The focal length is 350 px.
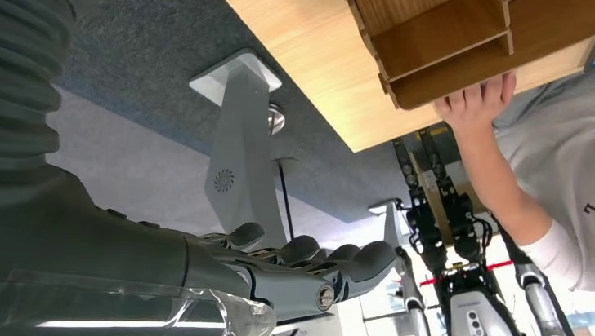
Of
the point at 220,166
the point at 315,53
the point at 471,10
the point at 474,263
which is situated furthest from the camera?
the point at 474,263

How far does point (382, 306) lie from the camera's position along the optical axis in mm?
4958

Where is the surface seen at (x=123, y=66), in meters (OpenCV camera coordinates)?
(-0.684, -0.400, 1.372)

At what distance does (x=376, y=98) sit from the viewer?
53.1cm

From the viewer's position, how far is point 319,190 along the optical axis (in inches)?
121.24

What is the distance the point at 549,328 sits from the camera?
5.046 ft

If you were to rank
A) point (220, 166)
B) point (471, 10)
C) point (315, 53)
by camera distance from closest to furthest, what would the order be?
1. point (471, 10)
2. point (315, 53)
3. point (220, 166)

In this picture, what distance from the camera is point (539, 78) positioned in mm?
564

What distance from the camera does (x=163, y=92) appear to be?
155.3 centimetres

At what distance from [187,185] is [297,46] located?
226.8 cm

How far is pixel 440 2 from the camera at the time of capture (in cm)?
29.3

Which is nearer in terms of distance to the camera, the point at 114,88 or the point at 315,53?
the point at 315,53

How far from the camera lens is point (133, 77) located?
1437 mm

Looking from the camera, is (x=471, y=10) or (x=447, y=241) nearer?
(x=471, y=10)

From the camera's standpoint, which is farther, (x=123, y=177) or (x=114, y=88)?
(x=123, y=177)

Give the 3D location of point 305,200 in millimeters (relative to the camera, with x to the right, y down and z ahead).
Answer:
(69, 296, 3224)

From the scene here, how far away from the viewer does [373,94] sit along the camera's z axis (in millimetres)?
521

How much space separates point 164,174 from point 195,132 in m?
0.561

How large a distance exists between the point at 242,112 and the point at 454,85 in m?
1.115

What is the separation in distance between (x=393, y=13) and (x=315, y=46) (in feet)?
0.419

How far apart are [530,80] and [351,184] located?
2.522 metres

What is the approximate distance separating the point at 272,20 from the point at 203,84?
121.7 centimetres

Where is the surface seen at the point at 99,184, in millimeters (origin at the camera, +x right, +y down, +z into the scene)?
(-1285, 109, 2252)
